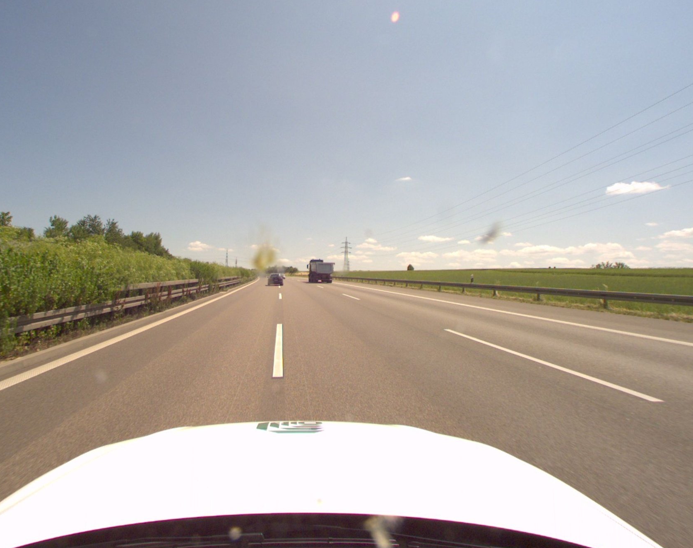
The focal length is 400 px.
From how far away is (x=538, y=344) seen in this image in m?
9.24

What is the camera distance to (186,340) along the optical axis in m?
9.02

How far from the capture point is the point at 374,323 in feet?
40.6

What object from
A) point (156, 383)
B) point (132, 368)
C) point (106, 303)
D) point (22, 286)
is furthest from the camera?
point (106, 303)

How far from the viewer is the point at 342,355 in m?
7.62

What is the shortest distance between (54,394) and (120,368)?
1455 mm

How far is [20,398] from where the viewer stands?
4.54 meters

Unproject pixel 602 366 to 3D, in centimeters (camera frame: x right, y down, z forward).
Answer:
(400, 146, 722)

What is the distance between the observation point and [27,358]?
6.17m

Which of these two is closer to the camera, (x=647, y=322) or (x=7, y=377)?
(x=7, y=377)

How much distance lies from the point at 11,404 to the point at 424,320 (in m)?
10.9

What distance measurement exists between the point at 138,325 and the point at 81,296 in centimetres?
274

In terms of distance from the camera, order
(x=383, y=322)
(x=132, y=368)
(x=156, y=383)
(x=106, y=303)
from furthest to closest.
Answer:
(x=383, y=322) > (x=106, y=303) > (x=132, y=368) > (x=156, y=383)

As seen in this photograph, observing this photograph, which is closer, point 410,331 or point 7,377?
point 7,377

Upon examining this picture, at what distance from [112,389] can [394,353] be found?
16.0ft

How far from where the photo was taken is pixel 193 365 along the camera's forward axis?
260 inches

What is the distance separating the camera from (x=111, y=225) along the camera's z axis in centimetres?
6906

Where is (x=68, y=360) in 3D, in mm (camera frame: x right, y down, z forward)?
(-5148, 1582, 6709)

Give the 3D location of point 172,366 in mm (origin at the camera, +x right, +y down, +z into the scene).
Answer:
(-3016, 1560, 6492)

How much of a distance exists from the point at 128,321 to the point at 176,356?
531cm

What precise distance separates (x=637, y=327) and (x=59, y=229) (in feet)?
220

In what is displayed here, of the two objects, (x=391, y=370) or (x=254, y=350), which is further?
(x=254, y=350)

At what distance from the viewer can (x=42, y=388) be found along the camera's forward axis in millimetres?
4991
